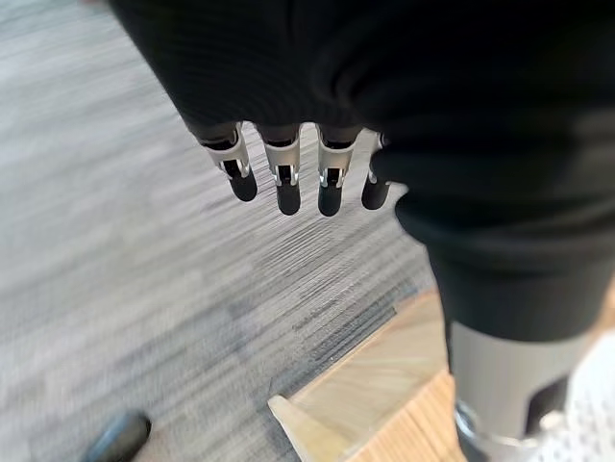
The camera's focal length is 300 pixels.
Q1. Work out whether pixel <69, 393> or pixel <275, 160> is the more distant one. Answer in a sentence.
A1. The more distant is pixel <69, 393>.

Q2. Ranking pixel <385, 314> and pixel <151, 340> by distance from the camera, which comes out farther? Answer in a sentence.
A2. Pixel <385, 314> is farther.

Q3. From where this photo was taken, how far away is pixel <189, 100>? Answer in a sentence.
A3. That's 7.5 cm.

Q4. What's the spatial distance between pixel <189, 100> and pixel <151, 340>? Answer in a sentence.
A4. I'd say 54.9 cm.

